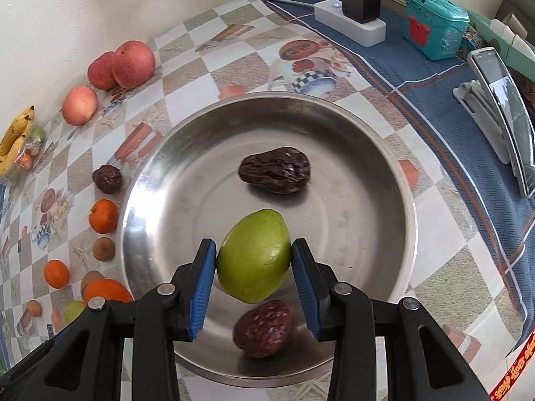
Does the wrinkled dark date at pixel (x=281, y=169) measure narrower than 60 mm? -> yes
Tell me: right or left, which way does the plate at pixel (x=353, y=212) have to move to be centred across the width of the photo? -> left
